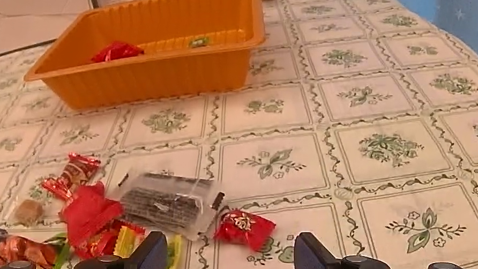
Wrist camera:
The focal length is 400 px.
> To grasp the red candy @ (251,230), what opening width is needed (centimeters)?
2 centimeters wide.
> Determine the length of the red candy @ (251,230). Measure in centimeters.
Roughly 3 centimeters.
> Work out how far the red candy @ (251,230) is from the camera's viewpoint. Measure in centimeters.
Its depth is about 26 centimeters.
